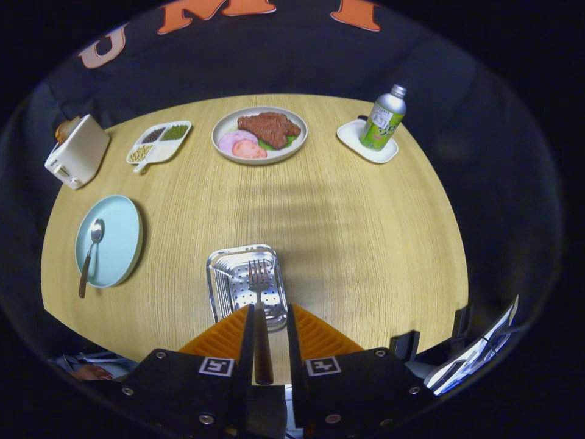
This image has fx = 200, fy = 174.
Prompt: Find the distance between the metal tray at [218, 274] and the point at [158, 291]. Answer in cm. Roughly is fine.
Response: 12

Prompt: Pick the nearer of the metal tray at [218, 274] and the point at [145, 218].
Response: metal tray at [218, 274]

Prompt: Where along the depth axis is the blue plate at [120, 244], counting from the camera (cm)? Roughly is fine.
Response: 28

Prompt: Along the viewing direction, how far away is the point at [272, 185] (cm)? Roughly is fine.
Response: 36

